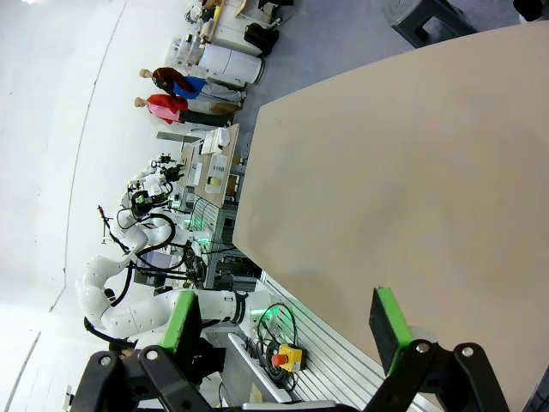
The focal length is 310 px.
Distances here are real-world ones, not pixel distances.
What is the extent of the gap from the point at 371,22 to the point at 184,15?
14.532 ft

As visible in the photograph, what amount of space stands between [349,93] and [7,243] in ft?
20.376

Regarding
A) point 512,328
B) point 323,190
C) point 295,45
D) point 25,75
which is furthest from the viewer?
point 25,75

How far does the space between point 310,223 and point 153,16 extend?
231.14 inches

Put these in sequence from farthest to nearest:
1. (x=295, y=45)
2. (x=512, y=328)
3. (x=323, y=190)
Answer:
(x=295, y=45) → (x=323, y=190) → (x=512, y=328)

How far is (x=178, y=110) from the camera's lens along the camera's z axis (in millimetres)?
5030

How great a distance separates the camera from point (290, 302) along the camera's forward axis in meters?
1.068

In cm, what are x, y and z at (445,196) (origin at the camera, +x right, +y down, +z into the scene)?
(26.8, -2.5, 44.2)

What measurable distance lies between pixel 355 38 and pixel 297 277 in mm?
2297

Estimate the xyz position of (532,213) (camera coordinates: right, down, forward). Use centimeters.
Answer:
(33.2, 0.2, 30.6)

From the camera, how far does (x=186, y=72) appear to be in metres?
5.156

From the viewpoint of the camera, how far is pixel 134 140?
505.4cm

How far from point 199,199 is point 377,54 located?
77.08 inches

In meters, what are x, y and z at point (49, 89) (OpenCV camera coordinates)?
(-4.003, -2.152, 4.145)

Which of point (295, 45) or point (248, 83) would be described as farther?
point (248, 83)

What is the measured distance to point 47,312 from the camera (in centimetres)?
359.4

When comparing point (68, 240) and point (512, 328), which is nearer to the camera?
point (512, 328)

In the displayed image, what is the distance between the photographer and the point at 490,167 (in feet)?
1.221

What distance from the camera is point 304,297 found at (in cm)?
75.5

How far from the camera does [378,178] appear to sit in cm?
58.9

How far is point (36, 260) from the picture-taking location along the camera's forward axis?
444.6 centimetres

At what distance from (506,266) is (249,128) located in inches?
171.30

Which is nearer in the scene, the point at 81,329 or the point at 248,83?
the point at 81,329
